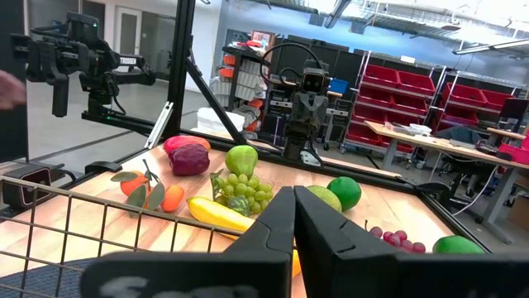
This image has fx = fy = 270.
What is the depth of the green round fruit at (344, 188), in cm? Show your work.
Real size ~ 6.4 cm
Edge pixels: (337, 178), (355, 204)
Size in pixels = sqrt((355 - 337)**2 + (204 - 178)**2) = 32 px
Distance from the camera = focal length * real size / size in pixels = 270 * 6.4 / 32 = 54.0 cm
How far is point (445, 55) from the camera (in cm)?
467.4
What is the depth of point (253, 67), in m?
2.679
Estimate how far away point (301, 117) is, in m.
0.578
